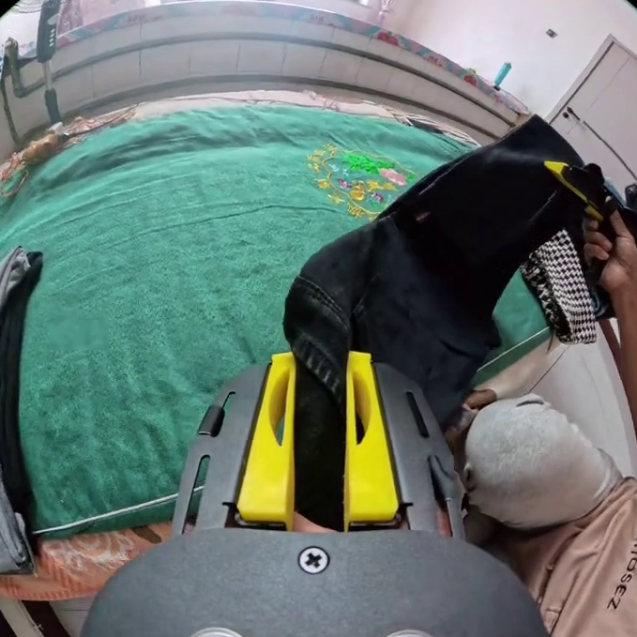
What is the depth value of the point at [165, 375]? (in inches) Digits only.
9.3

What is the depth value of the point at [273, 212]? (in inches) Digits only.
15.0

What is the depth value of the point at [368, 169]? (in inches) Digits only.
21.0

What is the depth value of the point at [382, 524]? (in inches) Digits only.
2.1

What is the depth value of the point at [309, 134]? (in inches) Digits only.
21.6

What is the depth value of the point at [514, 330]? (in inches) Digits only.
16.1

